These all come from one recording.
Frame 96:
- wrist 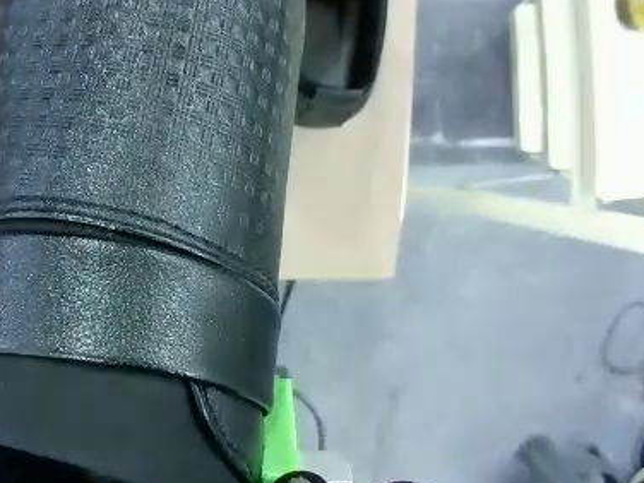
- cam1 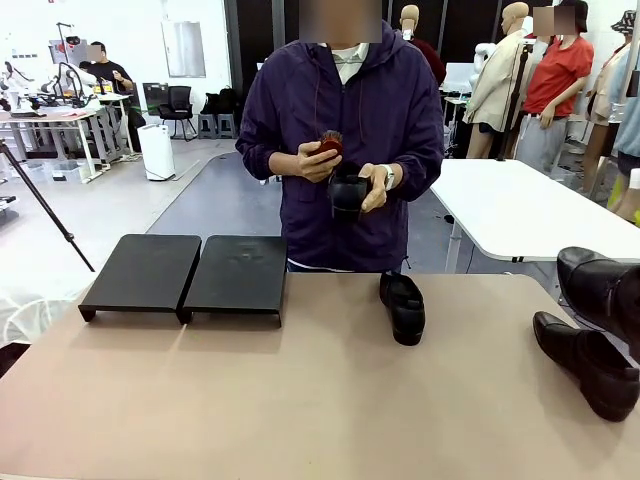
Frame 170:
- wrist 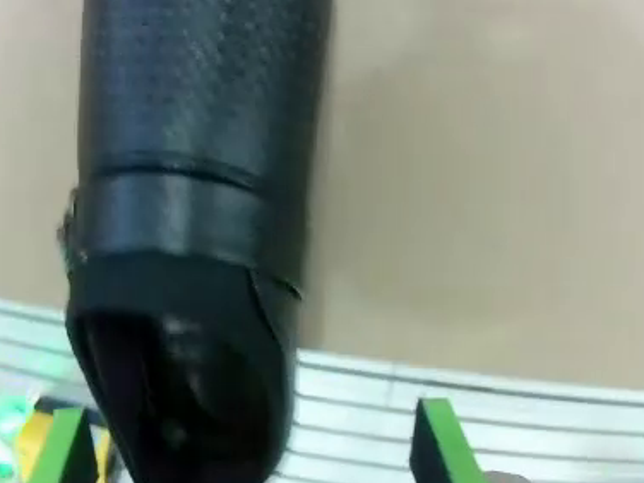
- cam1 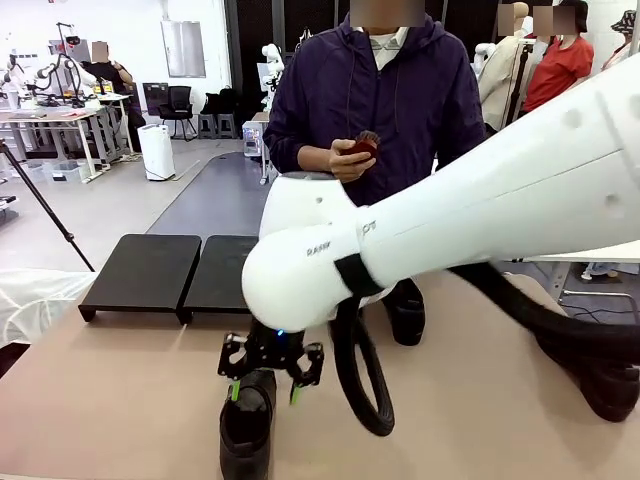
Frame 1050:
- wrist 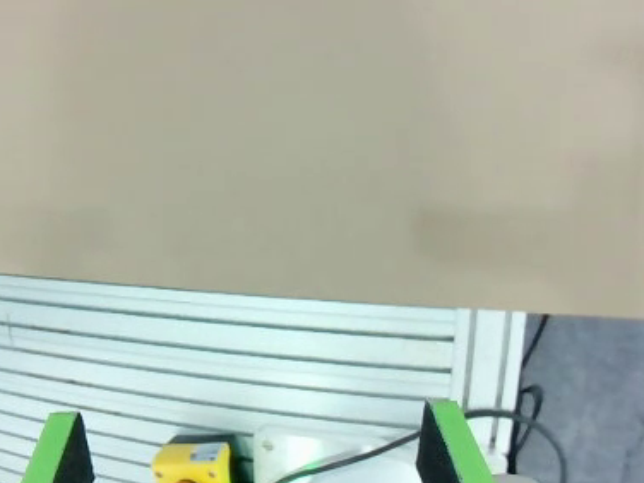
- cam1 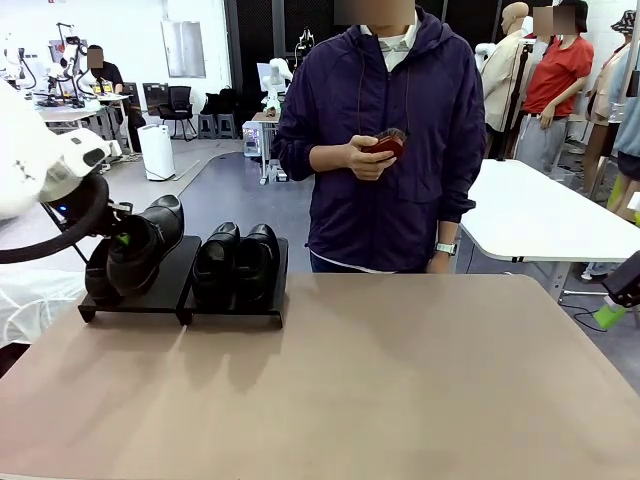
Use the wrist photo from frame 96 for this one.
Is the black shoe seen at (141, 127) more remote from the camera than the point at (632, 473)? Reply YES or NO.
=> NO
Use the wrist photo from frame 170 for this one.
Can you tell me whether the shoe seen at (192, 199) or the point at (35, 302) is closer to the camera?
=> the shoe seen at (192, 199)
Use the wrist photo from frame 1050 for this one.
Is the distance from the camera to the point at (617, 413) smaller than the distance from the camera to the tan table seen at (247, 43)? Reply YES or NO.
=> NO
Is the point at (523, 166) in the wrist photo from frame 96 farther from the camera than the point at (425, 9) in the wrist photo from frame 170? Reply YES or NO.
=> YES
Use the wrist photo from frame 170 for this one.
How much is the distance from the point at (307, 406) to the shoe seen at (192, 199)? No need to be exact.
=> 33 cm
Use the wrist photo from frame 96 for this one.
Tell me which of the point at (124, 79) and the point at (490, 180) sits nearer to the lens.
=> the point at (124, 79)
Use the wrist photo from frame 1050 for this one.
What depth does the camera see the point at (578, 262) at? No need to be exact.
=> 36 cm
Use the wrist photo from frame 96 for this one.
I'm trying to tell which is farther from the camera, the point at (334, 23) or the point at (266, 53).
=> the point at (334, 23)
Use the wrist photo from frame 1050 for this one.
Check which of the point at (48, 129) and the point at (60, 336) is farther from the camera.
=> the point at (60, 336)
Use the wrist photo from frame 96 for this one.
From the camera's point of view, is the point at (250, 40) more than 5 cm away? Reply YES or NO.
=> YES
